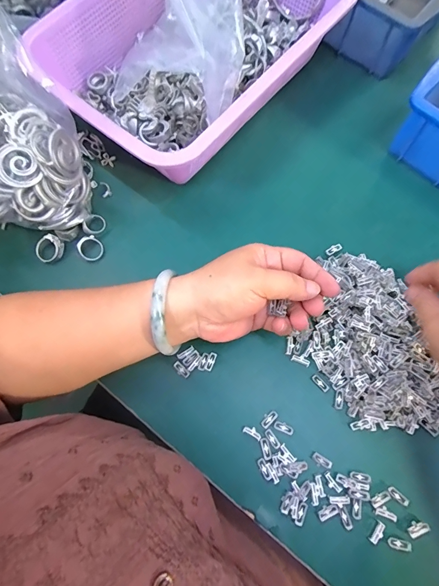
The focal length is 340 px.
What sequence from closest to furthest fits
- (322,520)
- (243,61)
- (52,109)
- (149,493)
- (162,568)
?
(162,568), (149,493), (322,520), (52,109), (243,61)

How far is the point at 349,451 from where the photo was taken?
0.293 m

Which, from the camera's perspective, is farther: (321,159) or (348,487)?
(321,159)

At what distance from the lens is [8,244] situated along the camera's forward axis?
35.6cm

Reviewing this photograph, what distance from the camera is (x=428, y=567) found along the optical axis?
0.868 feet

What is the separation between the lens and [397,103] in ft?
1.311

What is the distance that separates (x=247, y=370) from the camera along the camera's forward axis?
318 millimetres

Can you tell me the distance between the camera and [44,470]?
0.204 metres

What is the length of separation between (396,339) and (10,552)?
300 millimetres

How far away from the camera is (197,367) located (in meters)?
0.313

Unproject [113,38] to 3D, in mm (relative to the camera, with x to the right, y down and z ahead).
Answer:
(-120, -286, 385)

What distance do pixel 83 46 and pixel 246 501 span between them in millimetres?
478

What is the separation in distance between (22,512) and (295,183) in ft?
1.178

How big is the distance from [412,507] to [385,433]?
58 millimetres

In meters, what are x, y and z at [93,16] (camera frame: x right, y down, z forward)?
(-0.132, -0.291, 0.361)

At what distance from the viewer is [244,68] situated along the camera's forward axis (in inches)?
14.59

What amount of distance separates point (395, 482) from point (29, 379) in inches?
12.15

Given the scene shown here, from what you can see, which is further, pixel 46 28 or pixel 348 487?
pixel 46 28

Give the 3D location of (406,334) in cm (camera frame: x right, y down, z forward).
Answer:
(16.2, 3.6, 29.7)

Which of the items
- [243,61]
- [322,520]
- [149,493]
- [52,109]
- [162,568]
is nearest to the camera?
[162,568]

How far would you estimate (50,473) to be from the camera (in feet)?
0.668

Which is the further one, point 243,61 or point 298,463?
point 243,61

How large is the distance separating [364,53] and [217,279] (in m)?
0.354
